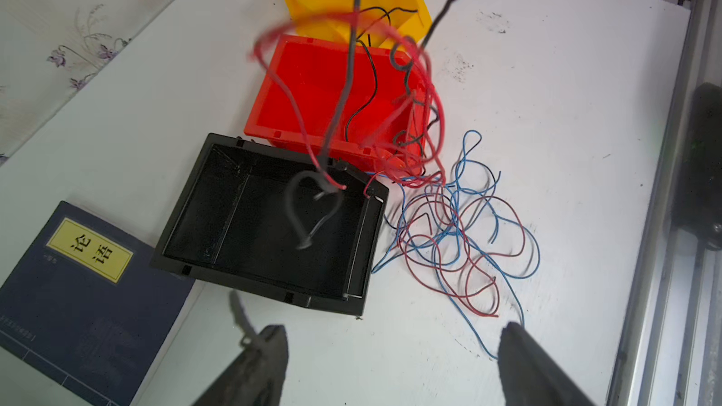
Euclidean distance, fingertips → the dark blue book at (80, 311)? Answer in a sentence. From the end effector fingertips to the dark blue book at (80, 311) it is 37.9 centimeters.
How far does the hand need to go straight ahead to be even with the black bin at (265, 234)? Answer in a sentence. Counting only the direction the gripper points, the black bin at (265, 234) is ahead of the jaw tips by 20.4 centimeters.
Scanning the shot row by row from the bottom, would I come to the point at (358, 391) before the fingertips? Yes.
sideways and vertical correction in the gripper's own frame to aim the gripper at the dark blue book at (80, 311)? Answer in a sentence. The alignment correction needed for the dark blue book at (80, 311) in gripper coordinates is 30.7 centimeters left and 16.8 centimeters down.
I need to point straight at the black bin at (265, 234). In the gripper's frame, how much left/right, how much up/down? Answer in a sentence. Aligning the claw with the black bin at (265, 234) in the gripper's frame takes 14.0 centimeters left and 12.7 centimeters down.
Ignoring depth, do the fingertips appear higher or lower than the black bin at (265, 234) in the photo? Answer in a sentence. In the photo, the fingertips appear lower than the black bin at (265, 234).
